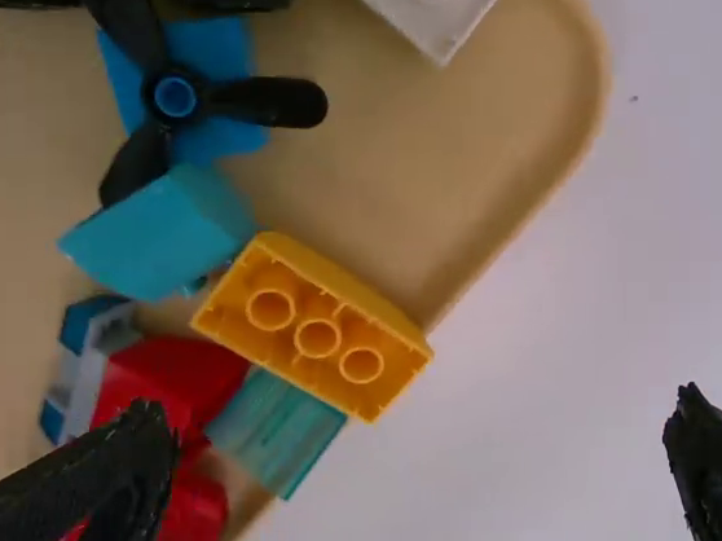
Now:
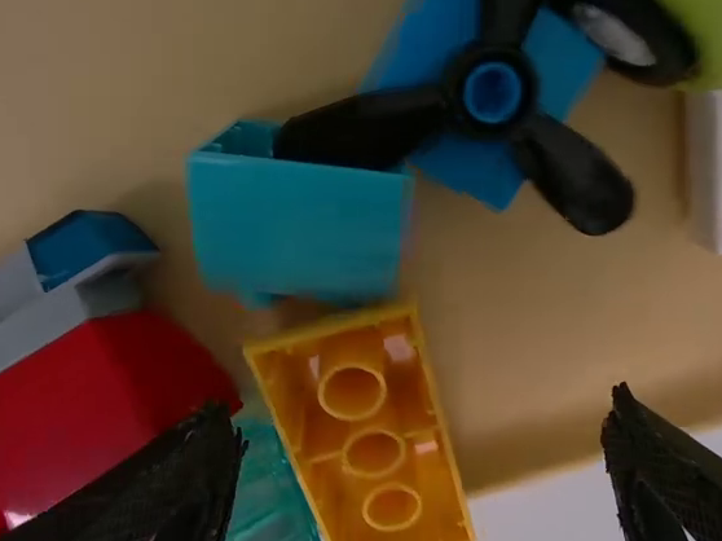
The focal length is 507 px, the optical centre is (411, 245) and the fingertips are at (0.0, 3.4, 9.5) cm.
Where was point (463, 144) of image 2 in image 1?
[194, 132]
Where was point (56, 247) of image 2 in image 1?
[72, 332]
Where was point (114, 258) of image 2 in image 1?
[95, 319]
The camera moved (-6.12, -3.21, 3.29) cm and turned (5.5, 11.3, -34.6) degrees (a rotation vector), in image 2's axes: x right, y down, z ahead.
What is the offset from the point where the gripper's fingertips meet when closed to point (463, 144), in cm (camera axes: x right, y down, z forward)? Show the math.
Same point in image 1: (194, 132)
Lens distortion: small
Corrected for the turn = (194, 132) rotated by (-5.5, -11.3, 34.6) degrees = (178, 32)
Shift in x = 178 − 463 = -285 px
Pixels from centre = 178 − 411 = -233 px
Depth = (focal length × move right − pixels from centre × move ahead) / shift = (507 × (-6.12) − (-233) × 3.29) / (-285) = (-3102.84 − (-766.57)) / (-285) = -2336.27 / (-285) = 8.2 cm
Right of the camera = (x − centre x) × depth / focal length = (463 − 411) × 8.2 / 507 = 0.8 cm
Down from the camera = (y − centre y) × depth / focal length = (144 − 245) × 8.2 / 507 = -1.6 cm
Offset = (right, down, depth) − fingertips = (0.8, -1.6, 8.2) − (0.0, 3.4, 9.5) = (0.8, -5.0, -1.3) cm
Is that point where the fingertips would close? no
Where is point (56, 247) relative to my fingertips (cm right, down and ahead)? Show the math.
Same point in image 1: (72, 332)
Lens distortion: small
Corrected for the turn = (72, 332) rotated by (-5.5, -11.3, 34.6) degrees = (-95, 119)
Shift in x = -95 − 56 = -151 px
Pixels from centre = -95 − 411 = -506 px
Depth = (focal length × move right − pixels from centre × move ahead) / shift = (507 × (-6.12) − (-506) × 3.29) / (-151) = (-3102.84 − (-1664.74)) / (-151) = -1438.1 / (-151) = 9.5 cm
Right of the camera = (x − centre x) × depth / focal length = (56 − 411) × 9.5 / 507 = -6.7 cm
Down from the camera = (y − centre y) × depth / focal length = (247 − 245) × 9.5 / 507 = 0.0 cm
Offset = (right, down, depth) − fingertips = (-6.7, 0.0, 9.5) − (0.0, 3.4, 9.5) = (-6.7, -3.4, 0.0) cm
Is that point where the fingertips would close? no
